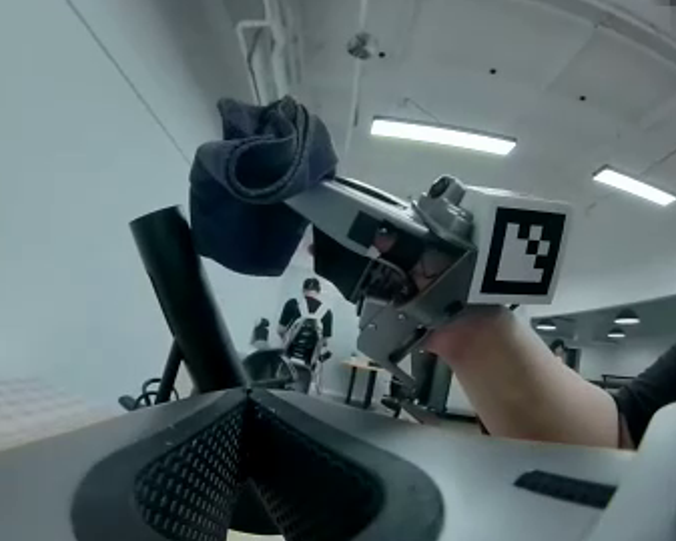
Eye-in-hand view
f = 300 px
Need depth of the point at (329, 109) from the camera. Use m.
3.434 metres.
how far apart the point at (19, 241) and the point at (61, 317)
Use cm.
41.2 centimetres.
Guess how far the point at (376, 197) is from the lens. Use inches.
9.9 inches.
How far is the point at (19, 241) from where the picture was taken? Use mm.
673 millimetres.
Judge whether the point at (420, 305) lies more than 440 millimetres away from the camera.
No.
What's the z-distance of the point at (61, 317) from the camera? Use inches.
36.8 inches.
